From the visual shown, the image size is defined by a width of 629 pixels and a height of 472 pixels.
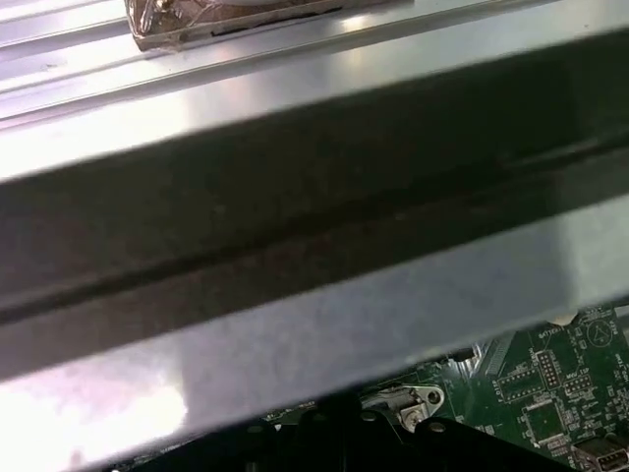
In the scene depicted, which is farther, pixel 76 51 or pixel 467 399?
pixel 76 51

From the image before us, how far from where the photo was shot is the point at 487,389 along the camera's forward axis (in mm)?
175

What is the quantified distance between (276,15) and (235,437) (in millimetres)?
208

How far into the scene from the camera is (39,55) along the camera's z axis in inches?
8.20

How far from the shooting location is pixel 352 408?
0.386 feet

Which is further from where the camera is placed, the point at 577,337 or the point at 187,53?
the point at 187,53

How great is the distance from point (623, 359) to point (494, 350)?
2.48 inches

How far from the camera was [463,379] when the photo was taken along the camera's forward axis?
17.5 cm

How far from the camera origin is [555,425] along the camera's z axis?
0.175 meters

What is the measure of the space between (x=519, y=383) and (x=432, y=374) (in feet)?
0.134

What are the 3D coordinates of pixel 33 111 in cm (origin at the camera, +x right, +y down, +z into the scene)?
(-14.9, -6.8, 20.3)

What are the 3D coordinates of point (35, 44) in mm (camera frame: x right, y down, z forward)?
(-152, -107, 209)

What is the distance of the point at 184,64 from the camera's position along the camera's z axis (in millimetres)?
212

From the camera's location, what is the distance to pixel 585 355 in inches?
7.08

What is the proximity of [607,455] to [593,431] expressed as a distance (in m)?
0.014

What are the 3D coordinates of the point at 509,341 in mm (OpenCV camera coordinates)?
(90, 47, 178)

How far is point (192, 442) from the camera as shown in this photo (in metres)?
0.099

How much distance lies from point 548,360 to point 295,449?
141mm

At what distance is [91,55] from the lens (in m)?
0.210

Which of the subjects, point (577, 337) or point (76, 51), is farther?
point (76, 51)

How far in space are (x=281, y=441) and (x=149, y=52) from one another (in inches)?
8.15
